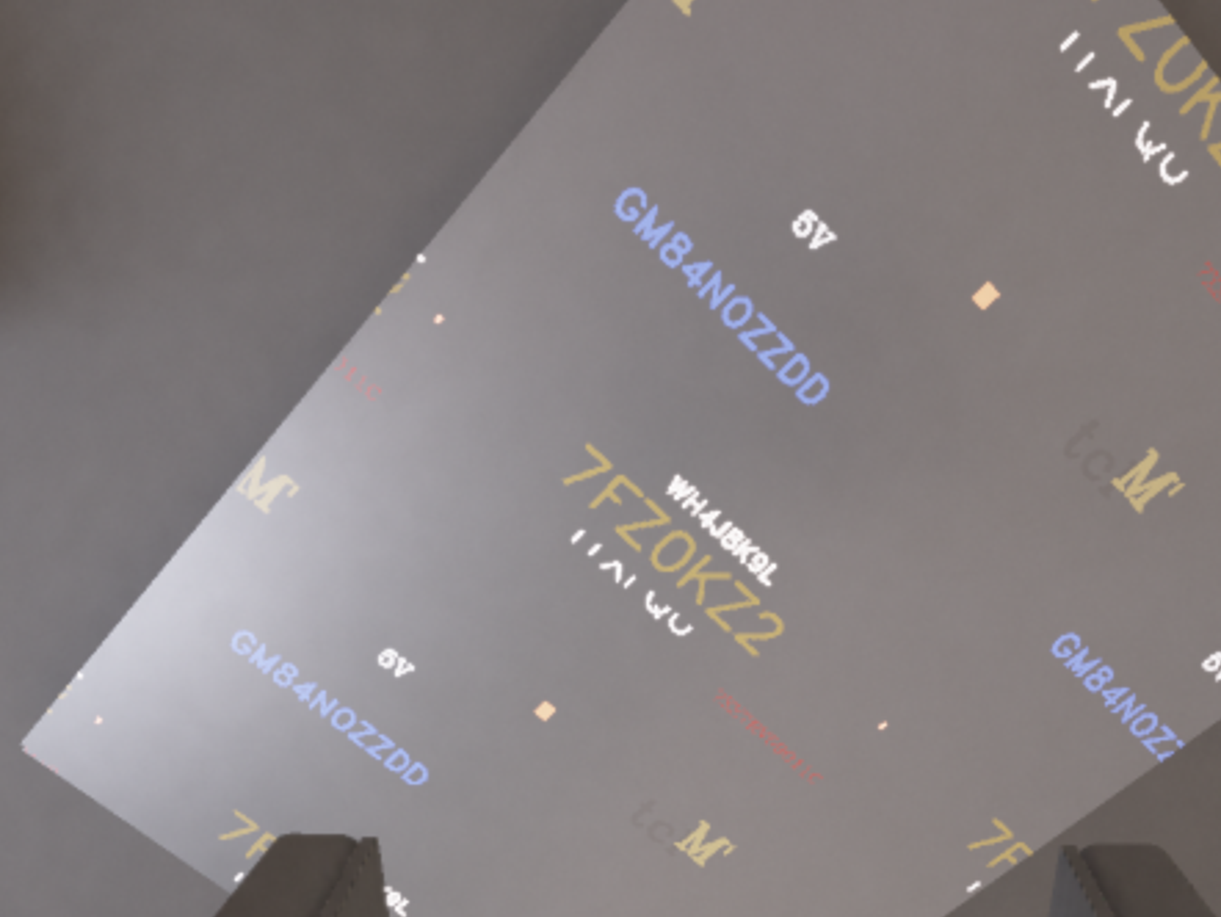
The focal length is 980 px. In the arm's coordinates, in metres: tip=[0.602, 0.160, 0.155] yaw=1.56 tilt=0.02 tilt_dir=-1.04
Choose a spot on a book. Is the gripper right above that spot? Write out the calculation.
Book: pixel (785, 498)
Where the gripper would land: (727, 574)
Error right in the picture ≈ 0.009 m
Error up in the picture ≈ 0.013 m
Picture right, in the arm's axes = (cos(yaw), sin(yaw)) = (cos(1.56), sin(1.56)) = (0.011, 1.000)
Picture up, in the arm's axes = (-sin(yaw), cos(yaw)) = (-1.000, 0.011)
Move = error right × picture right + error up × picture up = 0.009 × (0.011, 1.000) + 0.013 × (-1.000, 0.011) = (-0.013, 0.009) m
Goal = tip + move = (0.602, 0.160) + (-0.013, 0.009) = (0.589, 0.169) m
Length of the move = √((-0.013)² + 0.009²) = 0.016 m
Lined up (within 0.02 m)? 0.016 < 0.02, so yes
